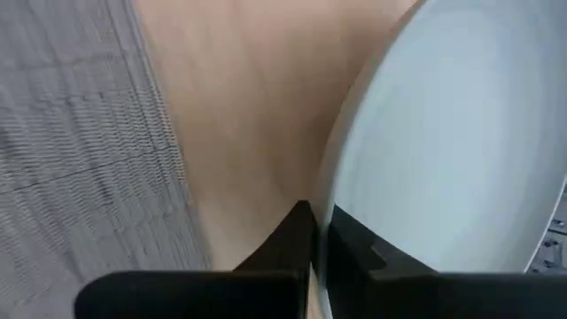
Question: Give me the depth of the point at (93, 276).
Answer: 9.7 cm

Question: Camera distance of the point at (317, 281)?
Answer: 9.1 cm

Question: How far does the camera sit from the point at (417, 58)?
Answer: 10.3 cm

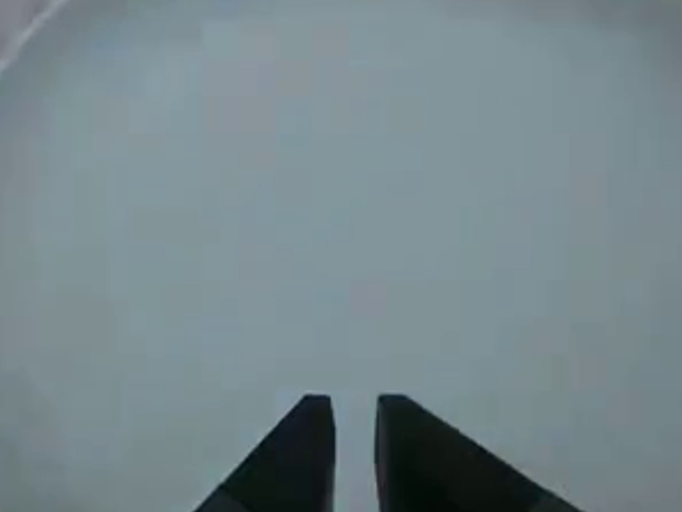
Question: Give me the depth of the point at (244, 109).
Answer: 19.5 cm

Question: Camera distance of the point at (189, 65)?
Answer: 19.5 cm

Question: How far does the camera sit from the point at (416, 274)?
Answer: 18.1 cm

